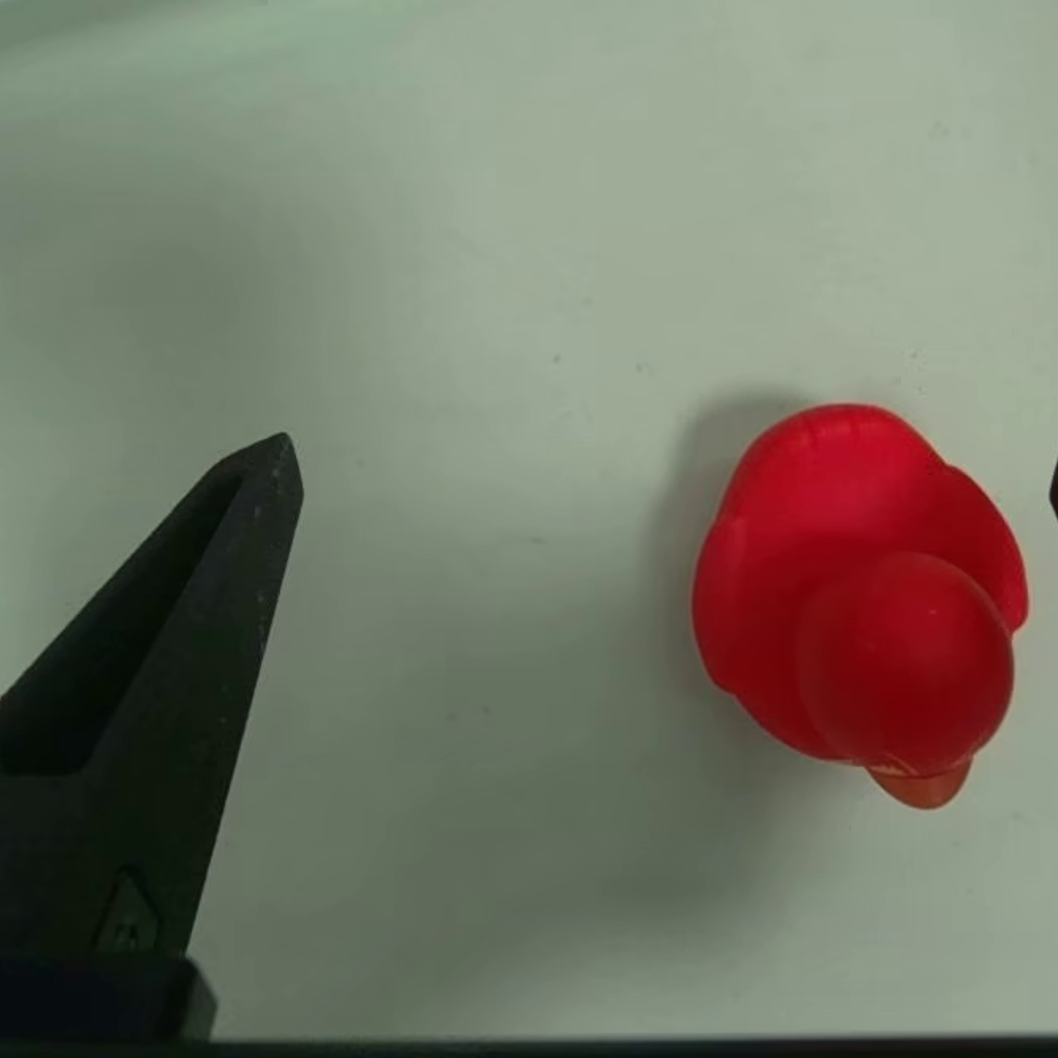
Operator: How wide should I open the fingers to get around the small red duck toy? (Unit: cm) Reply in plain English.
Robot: Looks like 4.3 centimetres.
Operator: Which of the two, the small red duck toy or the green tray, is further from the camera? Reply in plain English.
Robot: The farther one is the green tray.
